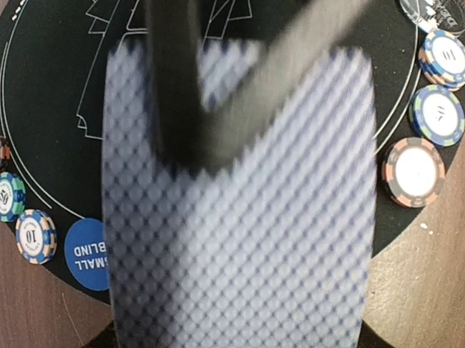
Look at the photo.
(1) How far would my fingertips travel in a straight line to get to the blue disc near column 85, row 249?
[A] 20.3 cm [B] 11.9 cm
Solution: [B]
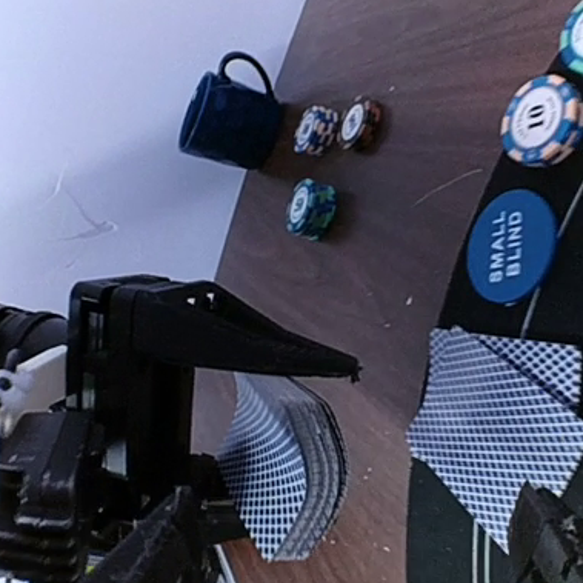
(2) How far would my fingertips travel in a straight line to get to the blue disc near column 513, row 237?
[A] 14.7 cm [B] 3.5 cm [C] 7.2 cm
Solution: [A]
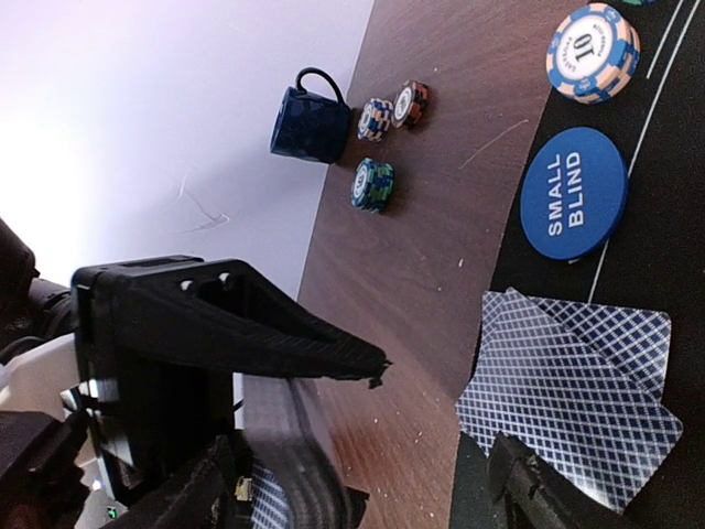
(3) How far would my fingertips travel in a straight line to get to the blue disc near column 574, row 192?
[A] 1.2 cm [B] 10.9 cm [C] 5.2 cm [D] 2.5 cm
Solution: [B]
